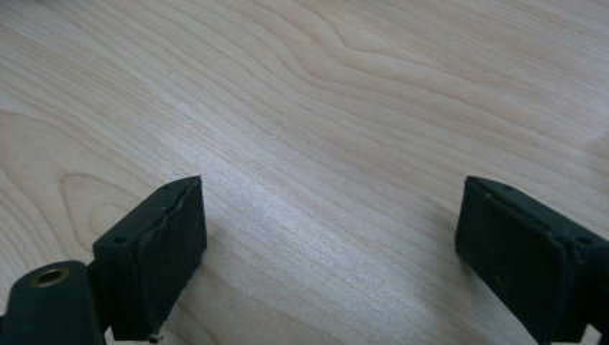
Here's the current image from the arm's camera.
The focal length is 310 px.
Prompt: checking depth order, the spot at pixel (30, 35) or the spot at pixel (394, 268) nearer the camera?
Response: Depth-wise, of the spot at pixel (30, 35) and the spot at pixel (394, 268), the nearer is the spot at pixel (394, 268).

Prompt: I need to know which of the spot at pixel (468, 201) and the spot at pixel (296, 19) is farther from the camera.
Response: Seen from the camera, of the spot at pixel (468, 201) and the spot at pixel (296, 19) the further one is the spot at pixel (296, 19).

Prompt: Depth reading at the spot at pixel (437, 235)? A rough figure will do.
Response: The distance from the camera to the spot at pixel (437, 235) is 101 millimeters.

Prompt: Judging from the image, how far is the spot at pixel (193, 206) from the spot at pixel (497, 331)? A rough figure will do.
Response: The vector from the spot at pixel (193, 206) to the spot at pixel (497, 331) has a length of 90 millimeters.

Prompt: How far do you reckon the spot at pixel (30, 35) is from the spot at pixel (394, 268)? A rough figure will do.
Response: Measured in 3D, the distance from the spot at pixel (30, 35) to the spot at pixel (394, 268) is 194 millimeters.

Prompt: Report the depth value at the spot at pixel (497, 331). A rough figure will do.
Response: Looking through the camera, the spot at pixel (497, 331) is about 87 millimeters away.

Prompt: What is the distance between the camera and the spot at pixel (193, 206)? A rough figure will do.
Response: From the viewpoint of this photo, the spot at pixel (193, 206) is 78 millimeters away.

